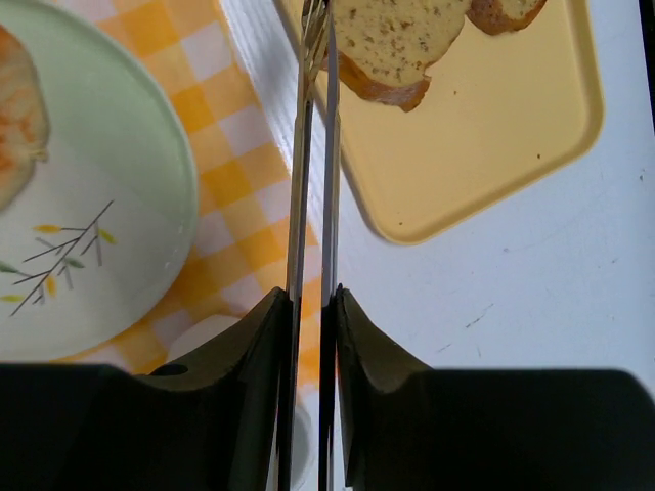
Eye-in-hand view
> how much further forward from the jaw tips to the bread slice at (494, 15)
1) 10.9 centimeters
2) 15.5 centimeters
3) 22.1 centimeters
3) 22.1 centimeters
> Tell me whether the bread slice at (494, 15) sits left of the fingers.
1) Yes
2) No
2) No
